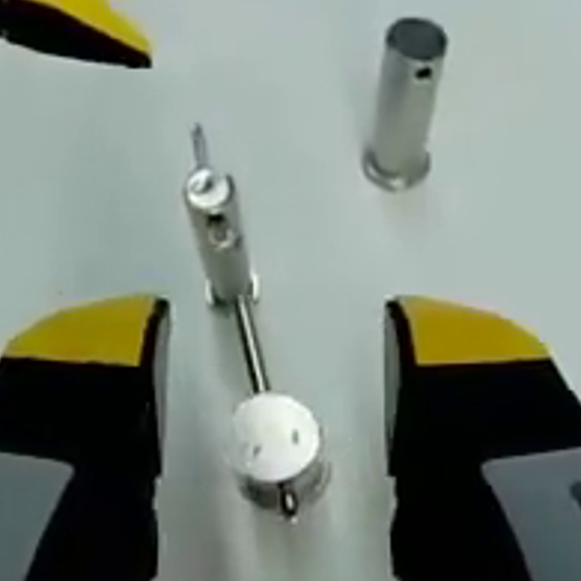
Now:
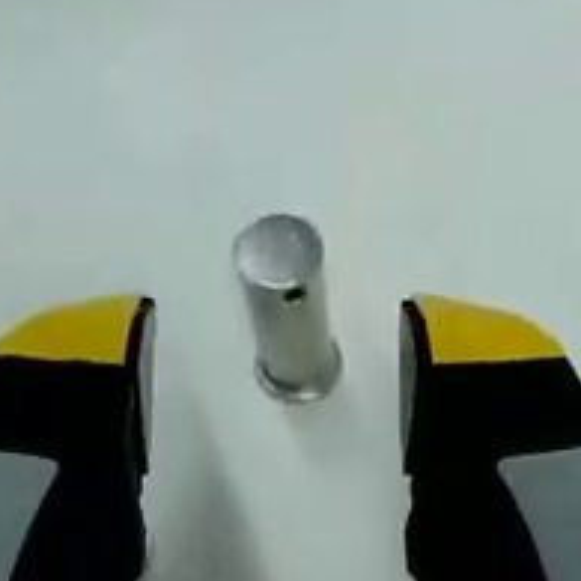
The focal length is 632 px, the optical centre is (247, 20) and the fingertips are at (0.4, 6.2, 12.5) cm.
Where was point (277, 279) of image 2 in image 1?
[415, 55]
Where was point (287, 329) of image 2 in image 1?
[407, 111]
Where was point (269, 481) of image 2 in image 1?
[358, 255]
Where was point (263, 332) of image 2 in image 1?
[385, 112]
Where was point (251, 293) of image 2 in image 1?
[390, 65]
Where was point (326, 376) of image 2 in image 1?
[415, 172]
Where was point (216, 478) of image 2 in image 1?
[311, 248]
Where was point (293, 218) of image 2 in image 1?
[430, 23]
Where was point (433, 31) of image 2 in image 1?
out of view
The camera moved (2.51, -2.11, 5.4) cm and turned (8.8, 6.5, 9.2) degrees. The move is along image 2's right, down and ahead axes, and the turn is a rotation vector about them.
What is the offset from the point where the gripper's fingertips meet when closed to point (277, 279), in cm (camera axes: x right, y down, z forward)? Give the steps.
In image 1: (415, 55)
Lens distortion: too large to triangulate
Depth ~ 12.5 cm
Right of the camera ~ 0.6 cm
Down from the camera ~ 5.5 cm
Offset = (right, down, depth) - fingertips = (0.6, 5.5, 12.5) - (0.4, 6.2, 12.5) = (0.2, -0.7, 0.0) cm
Between the fingers? yes
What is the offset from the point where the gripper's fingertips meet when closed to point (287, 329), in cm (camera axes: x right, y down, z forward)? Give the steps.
In image 1: (407, 111)
Lens distortion: too large to triangulate
Depth ~ 13.5 cm
Right of the camera ~ 0.9 cm
Down from the camera ~ 7.2 cm
Offset = (right, down, depth) - fingertips = (0.9, 7.2, 13.5) - (0.4, 6.2, 12.5) = (0.5, 1.0, 1.0) cm
Between the fingers? maybe
